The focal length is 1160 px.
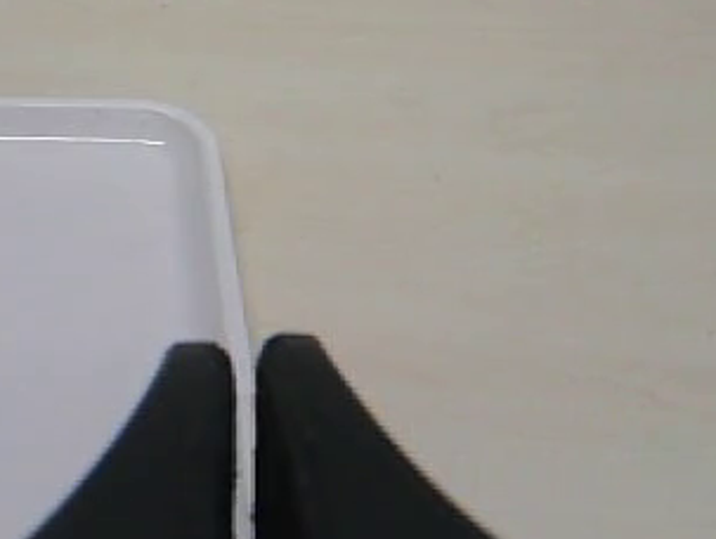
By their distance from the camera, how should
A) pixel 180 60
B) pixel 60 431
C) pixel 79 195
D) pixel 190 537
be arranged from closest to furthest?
pixel 190 537
pixel 60 431
pixel 79 195
pixel 180 60

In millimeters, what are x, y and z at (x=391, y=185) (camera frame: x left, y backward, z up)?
(-13, -470, 34)

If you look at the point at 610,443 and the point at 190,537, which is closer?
the point at 190,537

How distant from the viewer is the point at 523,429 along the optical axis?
38.6cm

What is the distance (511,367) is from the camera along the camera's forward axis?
1.331 ft

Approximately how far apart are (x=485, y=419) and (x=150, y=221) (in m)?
0.141

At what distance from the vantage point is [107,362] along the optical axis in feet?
1.242

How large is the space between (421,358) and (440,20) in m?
0.233

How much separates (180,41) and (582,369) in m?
0.238

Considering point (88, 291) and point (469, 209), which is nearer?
point (88, 291)

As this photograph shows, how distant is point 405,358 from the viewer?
0.399 m

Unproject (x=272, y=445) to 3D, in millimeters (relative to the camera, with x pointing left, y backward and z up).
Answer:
(7, -99, -15)

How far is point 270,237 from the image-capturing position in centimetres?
43.3

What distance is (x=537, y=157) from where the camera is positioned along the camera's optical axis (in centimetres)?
50.0

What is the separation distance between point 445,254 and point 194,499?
1.188ft

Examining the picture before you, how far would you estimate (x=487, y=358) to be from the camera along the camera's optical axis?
1.337ft

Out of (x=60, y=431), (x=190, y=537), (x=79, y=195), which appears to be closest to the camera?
(x=190, y=537)

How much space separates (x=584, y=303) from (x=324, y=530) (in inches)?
14.38

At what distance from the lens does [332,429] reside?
0.315 ft

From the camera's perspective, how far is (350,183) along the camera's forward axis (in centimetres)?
46.7

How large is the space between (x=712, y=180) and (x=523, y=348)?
14.6 cm

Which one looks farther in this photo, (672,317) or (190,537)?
(672,317)

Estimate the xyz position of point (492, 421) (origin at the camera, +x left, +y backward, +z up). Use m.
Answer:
(-0.042, -0.386, -0.048)
